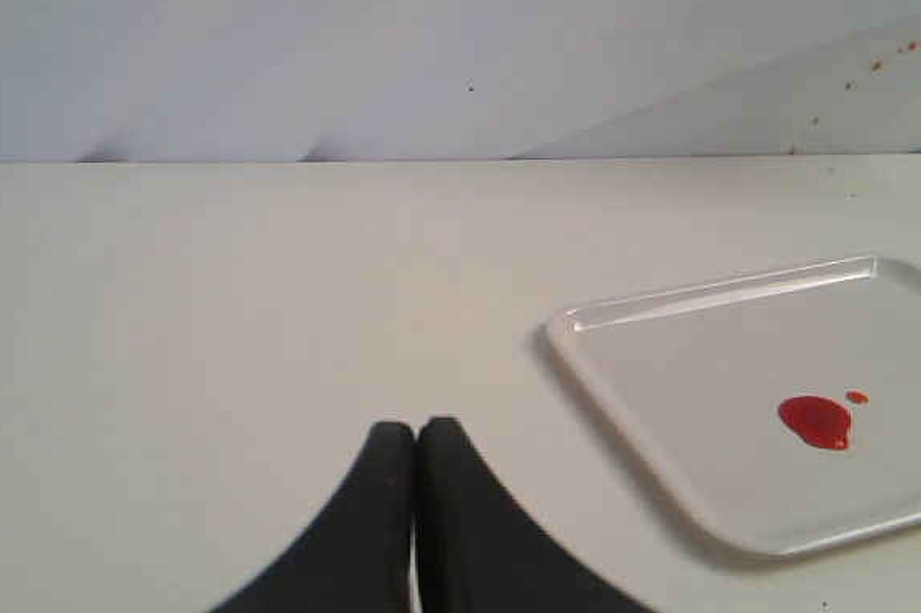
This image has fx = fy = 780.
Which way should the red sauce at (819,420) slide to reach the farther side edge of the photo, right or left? left
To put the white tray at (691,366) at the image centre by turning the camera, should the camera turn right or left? right
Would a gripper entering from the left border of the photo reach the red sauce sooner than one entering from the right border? no
